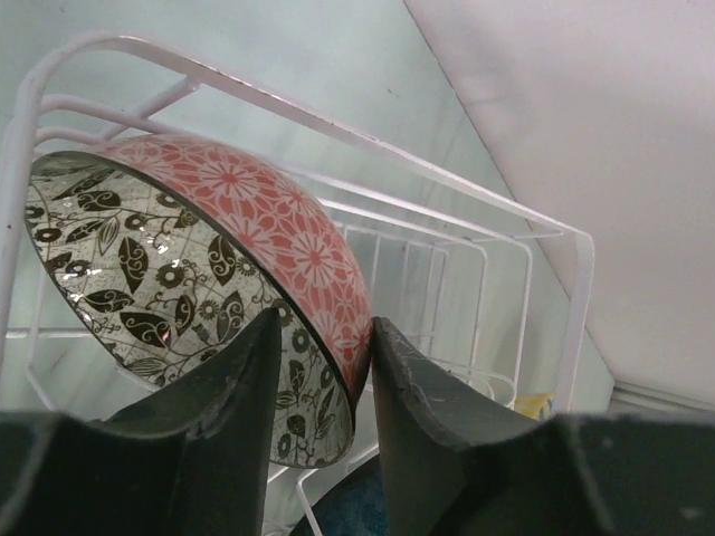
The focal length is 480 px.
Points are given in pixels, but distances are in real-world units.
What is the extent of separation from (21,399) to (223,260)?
102 millimetres

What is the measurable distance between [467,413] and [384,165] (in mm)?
259

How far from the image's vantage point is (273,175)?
0.118 metres

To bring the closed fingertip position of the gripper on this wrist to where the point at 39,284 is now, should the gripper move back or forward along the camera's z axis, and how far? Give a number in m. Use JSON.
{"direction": "forward", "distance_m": 0.029}

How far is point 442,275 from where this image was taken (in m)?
0.382

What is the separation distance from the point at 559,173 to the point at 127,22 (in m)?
0.329

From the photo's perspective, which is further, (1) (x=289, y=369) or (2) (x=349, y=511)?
(2) (x=349, y=511)

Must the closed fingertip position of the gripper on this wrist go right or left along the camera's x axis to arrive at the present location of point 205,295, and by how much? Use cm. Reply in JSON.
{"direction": "left", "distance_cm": 4.3}

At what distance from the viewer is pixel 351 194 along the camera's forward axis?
297mm

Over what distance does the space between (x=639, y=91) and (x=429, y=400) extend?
296 mm

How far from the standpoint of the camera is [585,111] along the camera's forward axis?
0.327 meters

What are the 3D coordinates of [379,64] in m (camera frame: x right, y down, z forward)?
(0.013, -0.128, 0.302)

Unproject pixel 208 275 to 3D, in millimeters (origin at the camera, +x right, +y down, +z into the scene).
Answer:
(-52, 2, 165)

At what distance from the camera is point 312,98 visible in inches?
10.48

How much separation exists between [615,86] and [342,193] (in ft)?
0.589

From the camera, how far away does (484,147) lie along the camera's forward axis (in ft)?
1.323

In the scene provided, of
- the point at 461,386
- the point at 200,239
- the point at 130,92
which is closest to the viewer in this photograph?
the point at 461,386

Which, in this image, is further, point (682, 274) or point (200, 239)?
point (682, 274)

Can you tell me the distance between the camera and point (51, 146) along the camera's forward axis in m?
0.178

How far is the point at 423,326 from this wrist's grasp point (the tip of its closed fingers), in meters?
0.236

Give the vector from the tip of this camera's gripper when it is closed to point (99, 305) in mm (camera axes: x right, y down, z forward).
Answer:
(-77, -5, 9)

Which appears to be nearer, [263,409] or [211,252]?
[263,409]

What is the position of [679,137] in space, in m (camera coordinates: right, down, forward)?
(0.206, -0.084, 0.318)

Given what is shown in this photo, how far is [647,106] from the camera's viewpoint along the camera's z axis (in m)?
0.305

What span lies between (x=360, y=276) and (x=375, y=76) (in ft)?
0.701

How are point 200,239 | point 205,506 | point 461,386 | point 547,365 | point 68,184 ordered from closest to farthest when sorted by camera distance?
point 205,506
point 461,386
point 68,184
point 200,239
point 547,365

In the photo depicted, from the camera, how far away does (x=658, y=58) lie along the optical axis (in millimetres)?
274
